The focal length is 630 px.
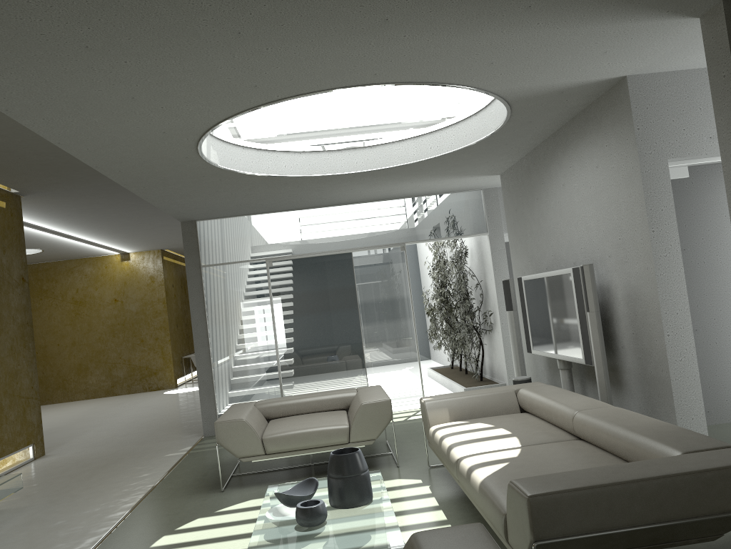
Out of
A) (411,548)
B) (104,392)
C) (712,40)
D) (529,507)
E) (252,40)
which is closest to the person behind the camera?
(411,548)

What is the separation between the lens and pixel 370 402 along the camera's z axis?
5.28 meters

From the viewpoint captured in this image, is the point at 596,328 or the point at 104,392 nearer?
the point at 596,328

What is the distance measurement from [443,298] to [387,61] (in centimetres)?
638

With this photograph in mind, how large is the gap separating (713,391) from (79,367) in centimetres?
1382

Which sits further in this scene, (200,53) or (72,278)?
(72,278)

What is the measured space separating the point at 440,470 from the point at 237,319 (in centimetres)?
380

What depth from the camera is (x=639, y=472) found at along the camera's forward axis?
8.23 feet

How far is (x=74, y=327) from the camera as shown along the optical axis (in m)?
14.8

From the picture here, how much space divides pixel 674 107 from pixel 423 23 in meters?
2.18

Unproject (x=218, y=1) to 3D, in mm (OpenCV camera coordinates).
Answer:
(-614, -1143, 2650)

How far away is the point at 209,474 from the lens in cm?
585

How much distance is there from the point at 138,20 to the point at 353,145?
3665mm

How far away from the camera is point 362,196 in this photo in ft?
25.4

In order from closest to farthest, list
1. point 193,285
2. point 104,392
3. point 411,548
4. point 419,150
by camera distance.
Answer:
point 411,548
point 419,150
point 193,285
point 104,392

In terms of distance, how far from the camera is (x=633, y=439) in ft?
10.2

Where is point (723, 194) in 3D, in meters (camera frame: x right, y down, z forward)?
(2.53, -0.57, 4.47)

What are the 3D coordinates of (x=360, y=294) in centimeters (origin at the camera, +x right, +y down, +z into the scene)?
(-6, 26, 805)

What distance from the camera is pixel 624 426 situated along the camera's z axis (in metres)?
3.27

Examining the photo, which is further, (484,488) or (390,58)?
(390,58)

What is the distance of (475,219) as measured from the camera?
324 inches

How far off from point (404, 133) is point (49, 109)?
10.9 feet

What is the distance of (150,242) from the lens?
13.8 meters
